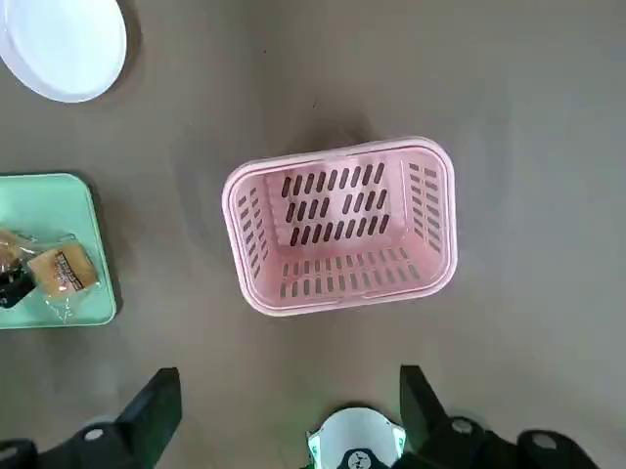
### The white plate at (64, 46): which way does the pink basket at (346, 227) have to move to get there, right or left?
left

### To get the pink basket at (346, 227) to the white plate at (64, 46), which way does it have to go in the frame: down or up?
up

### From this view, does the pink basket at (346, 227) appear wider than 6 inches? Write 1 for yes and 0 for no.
1

